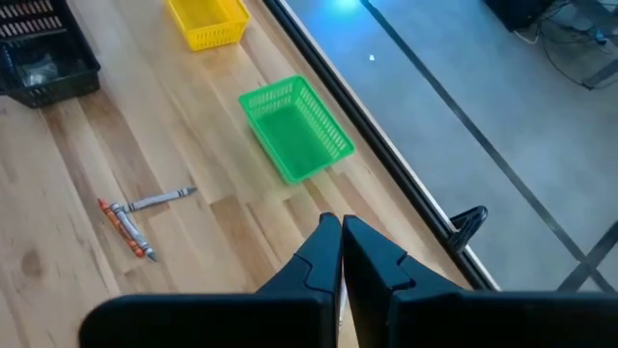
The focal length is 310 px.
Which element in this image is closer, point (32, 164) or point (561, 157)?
point (32, 164)

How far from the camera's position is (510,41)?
2.383 m

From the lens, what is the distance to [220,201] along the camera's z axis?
43.3 cm

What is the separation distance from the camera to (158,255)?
38.5 centimetres

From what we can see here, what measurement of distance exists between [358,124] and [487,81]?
1979mm

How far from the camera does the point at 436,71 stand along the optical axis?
79.33 inches

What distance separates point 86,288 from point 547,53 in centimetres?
314.3

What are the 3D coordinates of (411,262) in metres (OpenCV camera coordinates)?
(0.022, 0.020, 0.071)

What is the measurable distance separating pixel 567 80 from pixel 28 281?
312.4 centimetres

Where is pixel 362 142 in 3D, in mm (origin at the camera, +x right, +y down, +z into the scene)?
(82, -53, 536)

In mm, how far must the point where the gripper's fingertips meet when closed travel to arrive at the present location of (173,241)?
351

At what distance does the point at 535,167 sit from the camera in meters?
1.879

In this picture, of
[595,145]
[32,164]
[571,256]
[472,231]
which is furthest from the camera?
[595,145]

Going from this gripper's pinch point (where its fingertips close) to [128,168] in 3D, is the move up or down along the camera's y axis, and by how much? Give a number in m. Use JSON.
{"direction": "up", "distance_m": 0.025}

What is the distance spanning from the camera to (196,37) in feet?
1.622

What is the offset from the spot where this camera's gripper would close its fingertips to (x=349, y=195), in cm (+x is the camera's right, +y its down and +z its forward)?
(4.3, 1.6, 37.9)

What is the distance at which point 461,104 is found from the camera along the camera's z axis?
6.355 ft

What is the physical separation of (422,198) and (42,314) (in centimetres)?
50.9

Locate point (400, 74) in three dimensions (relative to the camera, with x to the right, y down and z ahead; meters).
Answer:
(0.521, -0.601, 1.906)

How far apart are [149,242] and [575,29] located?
3562 mm

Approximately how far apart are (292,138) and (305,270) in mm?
441

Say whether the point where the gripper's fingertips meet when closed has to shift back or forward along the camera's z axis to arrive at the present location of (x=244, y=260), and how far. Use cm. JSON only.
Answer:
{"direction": "forward", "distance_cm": 30.0}

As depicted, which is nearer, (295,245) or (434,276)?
(434,276)

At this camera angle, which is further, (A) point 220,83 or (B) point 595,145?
(B) point 595,145

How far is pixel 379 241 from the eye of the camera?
0.272 ft

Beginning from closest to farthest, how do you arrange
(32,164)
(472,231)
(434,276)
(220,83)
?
(434,276)
(32,164)
(472,231)
(220,83)

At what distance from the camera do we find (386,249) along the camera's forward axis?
0.254ft
